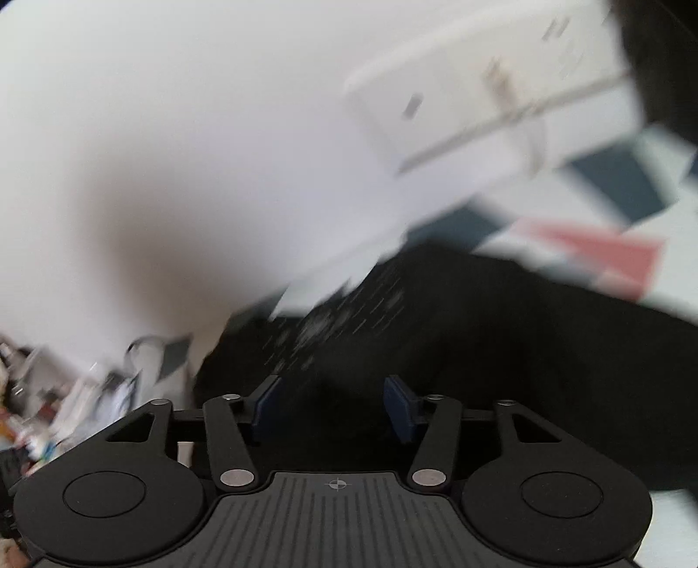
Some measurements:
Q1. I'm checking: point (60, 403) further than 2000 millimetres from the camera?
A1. nope

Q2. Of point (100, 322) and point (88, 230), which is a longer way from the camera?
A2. point (100, 322)

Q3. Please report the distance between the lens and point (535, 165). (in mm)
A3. 258

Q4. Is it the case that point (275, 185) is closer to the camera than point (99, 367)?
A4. yep

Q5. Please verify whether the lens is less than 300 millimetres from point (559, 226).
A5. yep

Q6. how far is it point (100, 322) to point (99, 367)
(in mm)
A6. 200

